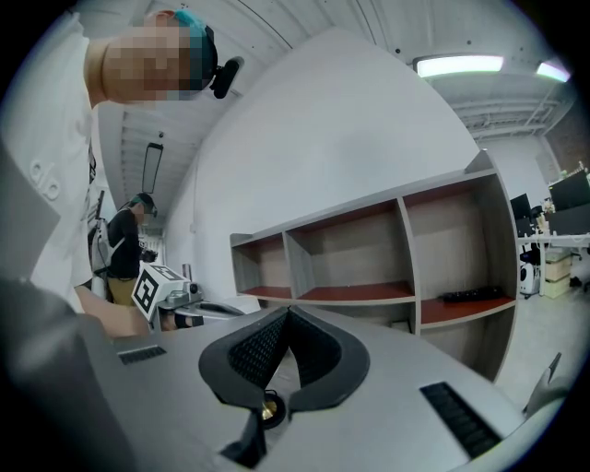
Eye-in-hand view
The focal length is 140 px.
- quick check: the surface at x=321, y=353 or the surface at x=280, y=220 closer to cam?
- The surface at x=321, y=353.
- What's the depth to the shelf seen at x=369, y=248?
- Roughly 39.9cm.
